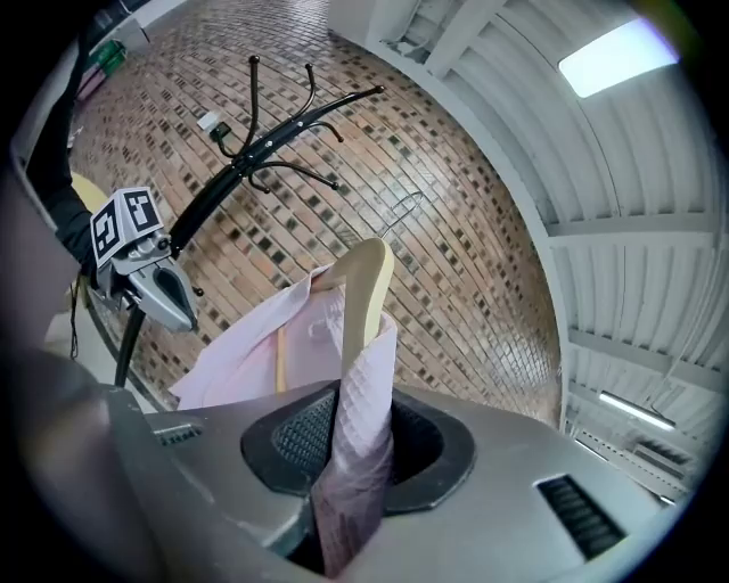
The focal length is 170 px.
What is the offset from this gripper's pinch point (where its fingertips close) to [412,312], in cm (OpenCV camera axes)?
(23.2, 5.4, 65.4)

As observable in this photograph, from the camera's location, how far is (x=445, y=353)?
82.5cm

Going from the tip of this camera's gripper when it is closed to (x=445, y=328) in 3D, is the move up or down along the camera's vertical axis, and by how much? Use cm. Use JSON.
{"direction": "down", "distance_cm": 14.6}

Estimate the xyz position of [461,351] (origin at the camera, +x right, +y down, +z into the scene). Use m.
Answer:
(0.548, 0.346, 0.851)

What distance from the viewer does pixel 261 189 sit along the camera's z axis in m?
0.433

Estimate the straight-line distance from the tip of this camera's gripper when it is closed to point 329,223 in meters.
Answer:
0.643

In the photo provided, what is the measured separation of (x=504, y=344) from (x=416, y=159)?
1.237m

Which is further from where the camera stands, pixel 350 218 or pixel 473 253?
pixel 473 253

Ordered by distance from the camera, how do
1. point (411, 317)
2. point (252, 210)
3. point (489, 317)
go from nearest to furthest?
point (252, 210) → point (411, 317) → point (489, 317)

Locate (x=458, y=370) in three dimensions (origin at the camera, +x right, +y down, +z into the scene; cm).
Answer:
(54.6, 46.9, 86.0)

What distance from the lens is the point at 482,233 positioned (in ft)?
2.672

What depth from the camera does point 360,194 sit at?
26.18 inches

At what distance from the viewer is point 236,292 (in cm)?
60.0

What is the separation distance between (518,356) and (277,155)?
195.5 centimetres

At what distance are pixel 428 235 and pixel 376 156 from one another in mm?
432

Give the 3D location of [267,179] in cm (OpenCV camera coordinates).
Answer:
(-39.5, -45.1, 58.1)

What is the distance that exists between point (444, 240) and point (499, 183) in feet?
2.137

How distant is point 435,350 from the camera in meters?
0.809

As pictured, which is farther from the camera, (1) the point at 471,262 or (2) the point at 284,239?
(1) the point at 471,262

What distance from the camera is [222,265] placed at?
57.9 centimetres

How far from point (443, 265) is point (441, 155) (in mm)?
594

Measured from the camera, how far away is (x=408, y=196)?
708mm

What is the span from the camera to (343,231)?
667 millimetres

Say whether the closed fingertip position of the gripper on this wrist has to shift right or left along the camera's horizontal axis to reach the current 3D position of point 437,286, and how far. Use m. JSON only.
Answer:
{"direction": "right", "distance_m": 0.361}

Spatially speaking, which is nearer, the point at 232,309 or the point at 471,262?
the point at 232,309

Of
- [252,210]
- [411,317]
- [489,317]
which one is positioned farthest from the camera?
[489,317]

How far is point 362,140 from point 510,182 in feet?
3.255
